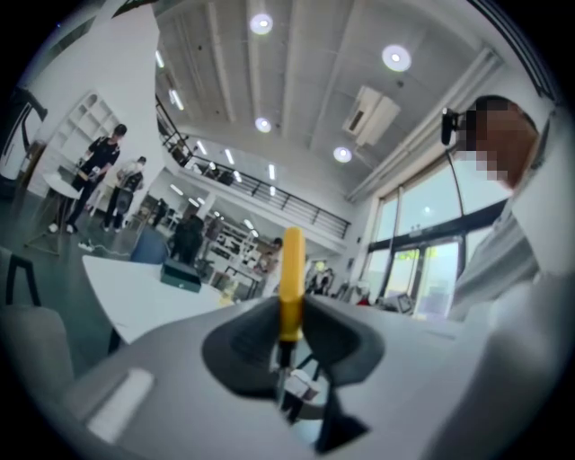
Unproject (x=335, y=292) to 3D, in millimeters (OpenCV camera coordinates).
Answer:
(1380, 1849, 3660)

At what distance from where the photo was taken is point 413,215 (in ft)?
7.698

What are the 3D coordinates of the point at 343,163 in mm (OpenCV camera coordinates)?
(2237, -2689, 4971)

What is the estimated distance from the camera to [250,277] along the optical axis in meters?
2.191

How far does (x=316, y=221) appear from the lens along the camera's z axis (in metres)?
4.799

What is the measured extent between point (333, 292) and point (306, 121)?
238.16 inches

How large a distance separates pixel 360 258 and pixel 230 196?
15.334 feet

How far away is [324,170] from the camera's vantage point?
5.297 metres

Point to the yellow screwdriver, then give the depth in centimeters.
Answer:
(292, 274), 11.2 centimeters

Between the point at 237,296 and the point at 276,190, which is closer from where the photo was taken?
the point at 237,296

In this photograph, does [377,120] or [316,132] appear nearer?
[377,120]

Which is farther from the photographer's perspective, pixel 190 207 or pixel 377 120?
pixel 190 207

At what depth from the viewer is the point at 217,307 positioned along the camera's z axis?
64.6 centimetres

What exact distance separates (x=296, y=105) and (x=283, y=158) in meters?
2.154

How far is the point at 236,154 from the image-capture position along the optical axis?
6.552 meters

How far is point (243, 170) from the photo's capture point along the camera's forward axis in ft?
24.714

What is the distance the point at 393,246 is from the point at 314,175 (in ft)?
13.075

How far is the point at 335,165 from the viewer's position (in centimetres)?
531.9
